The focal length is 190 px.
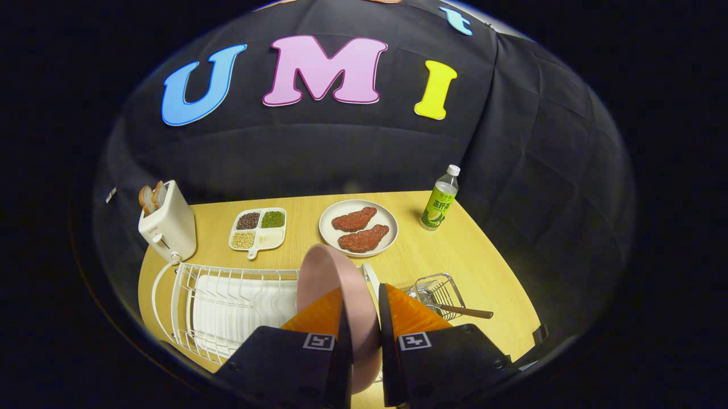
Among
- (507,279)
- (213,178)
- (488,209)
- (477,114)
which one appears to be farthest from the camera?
(488,209)

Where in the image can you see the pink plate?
(333, 272)

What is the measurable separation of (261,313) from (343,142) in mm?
562

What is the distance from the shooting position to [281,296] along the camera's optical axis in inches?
11.68

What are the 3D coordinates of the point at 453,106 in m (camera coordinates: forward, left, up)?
(0.570, -0.335, 0.484)

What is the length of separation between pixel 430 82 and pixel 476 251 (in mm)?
657

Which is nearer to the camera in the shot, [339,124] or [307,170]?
[339,124]

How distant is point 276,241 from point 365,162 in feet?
1.362

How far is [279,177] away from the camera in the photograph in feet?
1.781

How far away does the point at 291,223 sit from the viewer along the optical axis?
465mm

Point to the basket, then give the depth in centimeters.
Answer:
(437,287), 30.3 centimeters

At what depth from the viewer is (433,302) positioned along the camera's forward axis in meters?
0.298

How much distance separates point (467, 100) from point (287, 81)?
688 mm

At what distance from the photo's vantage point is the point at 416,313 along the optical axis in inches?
3.61

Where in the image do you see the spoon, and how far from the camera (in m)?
(463, 311), 0.222 m

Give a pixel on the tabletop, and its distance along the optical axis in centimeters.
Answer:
[455,255], 43.7 centimeters

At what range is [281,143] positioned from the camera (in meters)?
0.469

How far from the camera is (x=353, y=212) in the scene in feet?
1.691

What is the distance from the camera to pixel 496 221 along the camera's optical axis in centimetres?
78.6

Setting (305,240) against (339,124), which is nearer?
(305,240)

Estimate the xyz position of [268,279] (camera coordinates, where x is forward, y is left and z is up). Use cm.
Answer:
(32.1, 20.8, -16.0)
